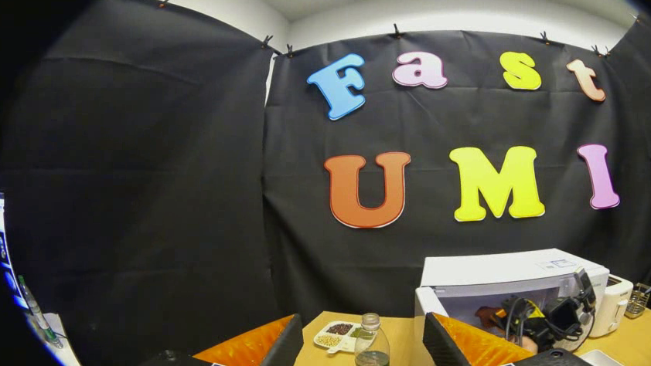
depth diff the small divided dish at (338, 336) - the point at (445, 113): -283 mm
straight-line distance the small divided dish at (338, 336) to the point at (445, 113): 912 mm
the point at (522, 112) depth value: 690 mm
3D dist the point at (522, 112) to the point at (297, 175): 909 mm
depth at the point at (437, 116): 822 mm
